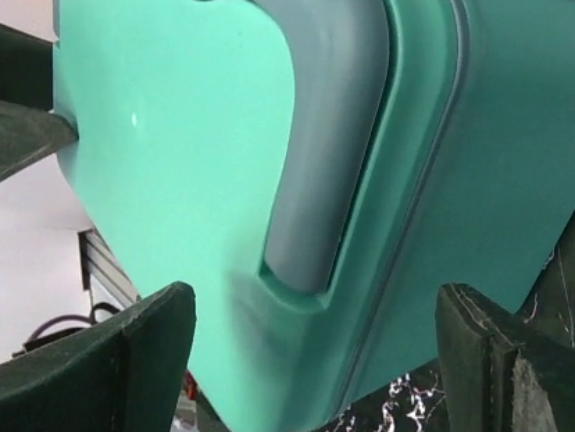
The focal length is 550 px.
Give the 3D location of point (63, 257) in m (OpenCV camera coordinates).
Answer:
(-0.327, 0.062, 0.836)

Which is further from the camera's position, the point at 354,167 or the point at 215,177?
the point at 215,177

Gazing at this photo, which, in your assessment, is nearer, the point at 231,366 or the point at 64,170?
the point at 231,366

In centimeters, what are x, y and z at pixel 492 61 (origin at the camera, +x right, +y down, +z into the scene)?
(4.9, -3.7, 12.7)

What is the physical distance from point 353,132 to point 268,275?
52mm

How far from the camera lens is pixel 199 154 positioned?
16.9cm

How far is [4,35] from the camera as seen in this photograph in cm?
31.6

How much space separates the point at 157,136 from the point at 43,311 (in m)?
0.74

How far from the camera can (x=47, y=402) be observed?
75mm

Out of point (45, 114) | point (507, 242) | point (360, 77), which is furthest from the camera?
point (45, 114)

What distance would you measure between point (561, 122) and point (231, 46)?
10.3 centimetres

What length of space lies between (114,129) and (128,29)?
4.2cm

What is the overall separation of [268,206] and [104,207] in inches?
5.03

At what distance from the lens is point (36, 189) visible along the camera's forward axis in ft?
2.58

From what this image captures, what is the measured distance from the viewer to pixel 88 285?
34.35 inches

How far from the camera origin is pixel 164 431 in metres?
0.12

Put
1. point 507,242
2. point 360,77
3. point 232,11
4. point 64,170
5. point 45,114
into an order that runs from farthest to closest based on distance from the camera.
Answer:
point 64,170, point 45,114, point 507,242, point 232,11, point 360,77

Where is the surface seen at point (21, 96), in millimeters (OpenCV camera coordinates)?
(-154, -69, 335)

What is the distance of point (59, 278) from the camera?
0.84 metres

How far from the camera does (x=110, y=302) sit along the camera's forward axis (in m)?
0.81

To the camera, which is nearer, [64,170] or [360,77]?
[360,77]

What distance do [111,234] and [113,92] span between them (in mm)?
64

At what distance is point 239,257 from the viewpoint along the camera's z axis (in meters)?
0.16
